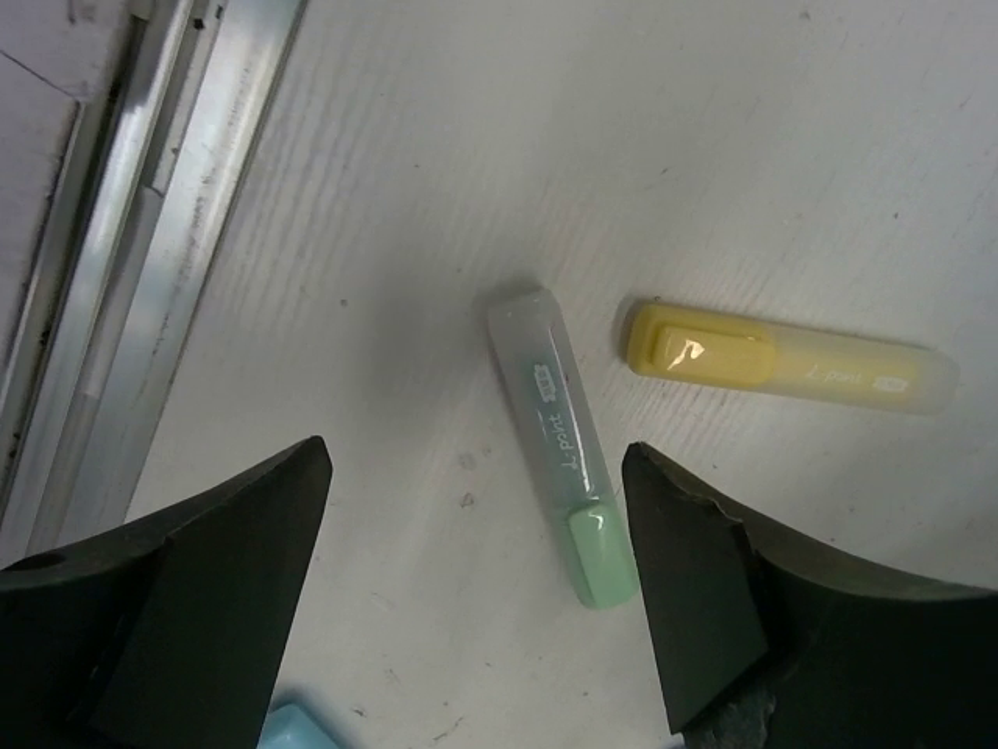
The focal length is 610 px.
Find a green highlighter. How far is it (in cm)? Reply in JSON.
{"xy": [527, 331], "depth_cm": 19.6}
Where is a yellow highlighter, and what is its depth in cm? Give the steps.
Location: (680, 344)
Edges: (787, 396), (798, 328)
Size in pixels = sqrt((798 - 787)^2 + (396 - 328)^2) = 69 px
Physical size ≈ 2.3 cm
Depth = focal length * physical size / size in pixels = 610 * 2.3 / 69 = 20.3 cm
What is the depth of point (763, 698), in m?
0.071
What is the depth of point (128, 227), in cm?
18.3
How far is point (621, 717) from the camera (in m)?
0.252
